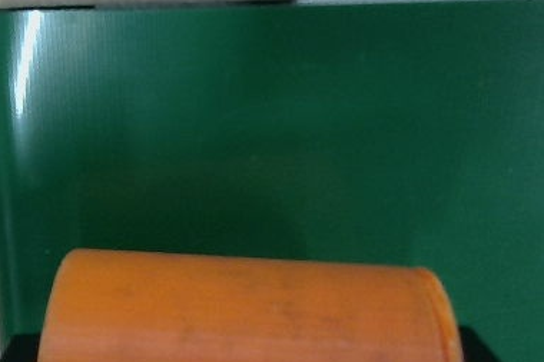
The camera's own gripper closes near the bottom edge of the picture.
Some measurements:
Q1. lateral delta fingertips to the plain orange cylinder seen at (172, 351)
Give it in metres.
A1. 0.015 m left.

